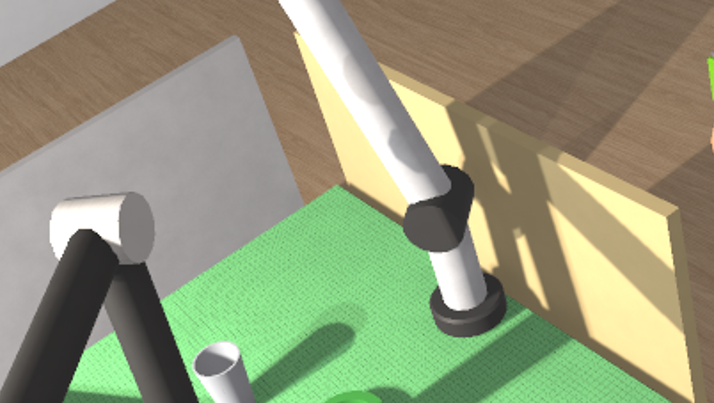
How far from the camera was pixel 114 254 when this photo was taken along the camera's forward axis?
3.866 ft

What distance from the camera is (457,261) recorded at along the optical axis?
5.067ft

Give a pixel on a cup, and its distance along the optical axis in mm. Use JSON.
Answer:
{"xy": [226, 379], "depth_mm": 1544}

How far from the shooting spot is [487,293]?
5.276 ft

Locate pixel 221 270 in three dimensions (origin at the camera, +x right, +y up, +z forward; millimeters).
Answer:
(-220, -112, 1879)

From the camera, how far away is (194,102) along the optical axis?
2.010m

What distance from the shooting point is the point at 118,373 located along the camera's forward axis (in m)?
1.749

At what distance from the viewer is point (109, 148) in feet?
6.398

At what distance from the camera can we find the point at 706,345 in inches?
96.18

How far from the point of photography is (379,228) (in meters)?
1.851
